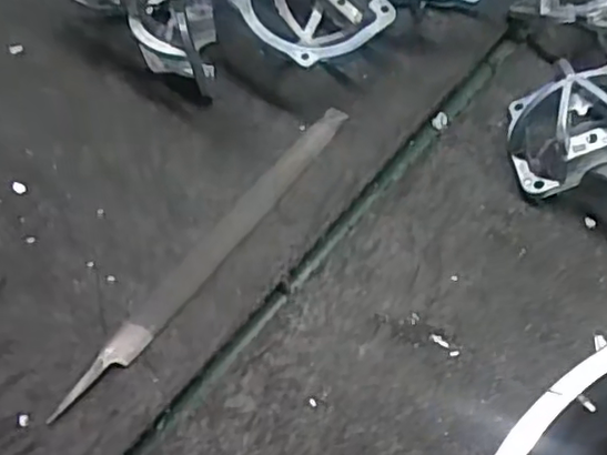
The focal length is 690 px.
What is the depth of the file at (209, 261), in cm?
38.1
